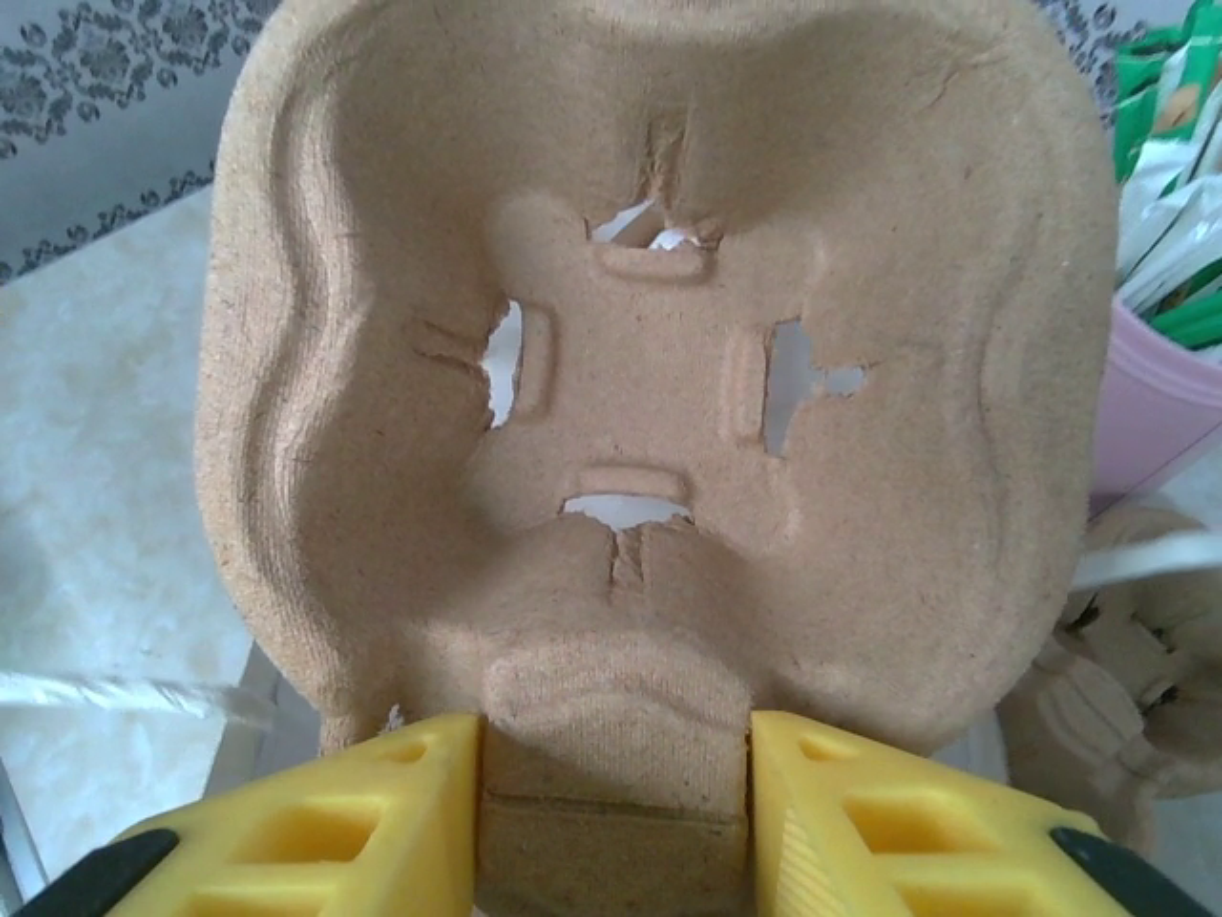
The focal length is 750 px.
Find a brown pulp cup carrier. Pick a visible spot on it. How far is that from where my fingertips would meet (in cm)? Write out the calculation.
Where the fingertips would meet: at (616, 750), depth ≈ 9.3 cm
Brown pulp cup carrier: at (881, 170), depth ≈ 10.3 cm
Forward = object depth - fingertip depth = 10.3 - 9.3 = 1.0 cm
Right of the fingertips ≈ 3.7 cm
Down from the fingertips ≈ -7.6 cm
Distance = sqrt(forward^2 + right^2 + down^2) = sqrt(1.0^2 + 3.7^2 + (-7.6)^2) = 8.5 cm
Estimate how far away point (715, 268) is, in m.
0.124
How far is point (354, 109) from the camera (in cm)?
9.0
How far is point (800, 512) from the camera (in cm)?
11.6
